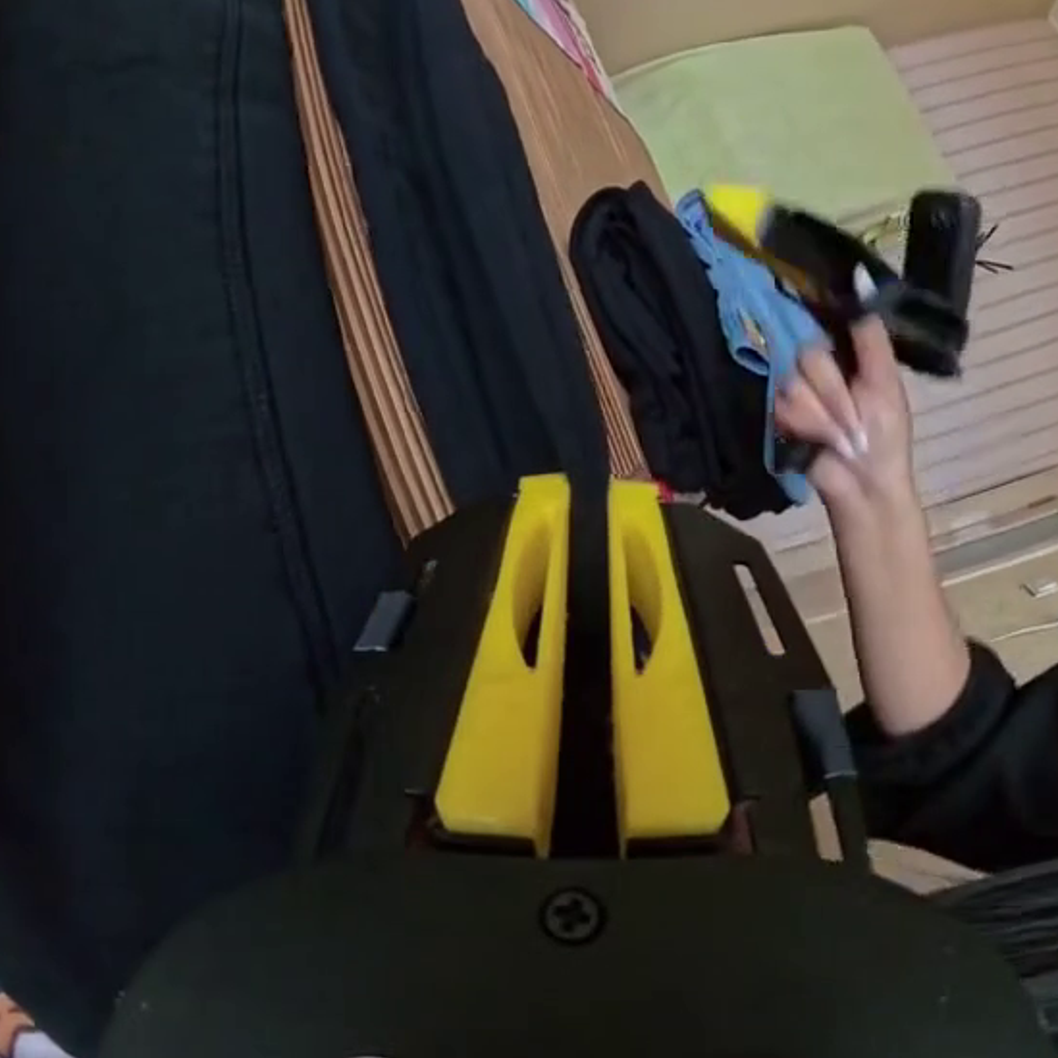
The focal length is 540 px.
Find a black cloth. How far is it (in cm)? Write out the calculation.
Location: (696, 413)
Edge pixels: (616, 189), (741, 517)
Apparent size = sqrt((741 - 616)^2 + (517 - 189)^2) = 351 px
True size ≈ 39.1 cm
Distance = focal length * true size / apparent size = 540 * 39.1 / 351 = 60.2 cm
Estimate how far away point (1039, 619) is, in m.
1.287
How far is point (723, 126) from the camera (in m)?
2.018
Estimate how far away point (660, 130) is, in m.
2.063
